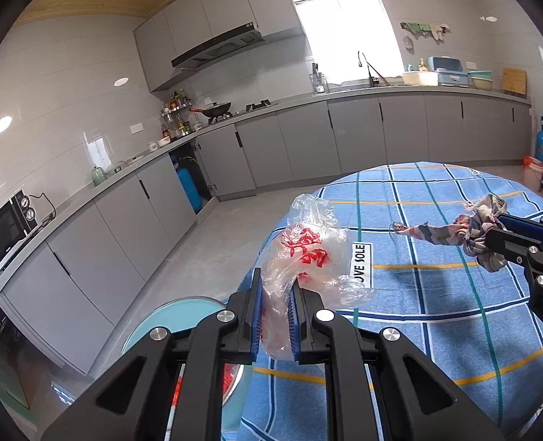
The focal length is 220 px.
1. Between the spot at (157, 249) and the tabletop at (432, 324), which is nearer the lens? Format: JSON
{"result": "tabletop at (432, 324)"}
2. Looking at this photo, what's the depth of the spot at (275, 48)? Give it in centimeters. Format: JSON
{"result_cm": 177.2}
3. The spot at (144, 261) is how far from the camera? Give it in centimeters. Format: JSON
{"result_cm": 128.8}
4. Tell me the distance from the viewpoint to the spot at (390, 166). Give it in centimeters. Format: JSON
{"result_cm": 48.0}
